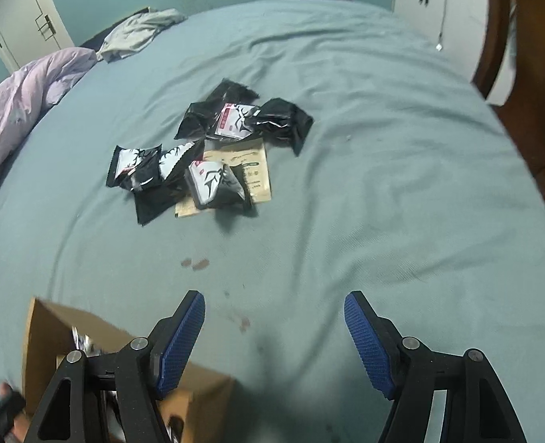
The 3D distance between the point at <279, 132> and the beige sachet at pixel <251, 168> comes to 4.7 centimetres.
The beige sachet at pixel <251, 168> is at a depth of 23.7 centimetres.
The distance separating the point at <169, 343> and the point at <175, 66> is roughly 48.5 centimetres.
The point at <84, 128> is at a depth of 33.9 centimetres.
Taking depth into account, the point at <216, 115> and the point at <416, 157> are 21.9 centimetres apart.
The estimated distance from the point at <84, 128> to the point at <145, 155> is 27.3 centimetres.
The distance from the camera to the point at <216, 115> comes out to 24.3 centimetres.
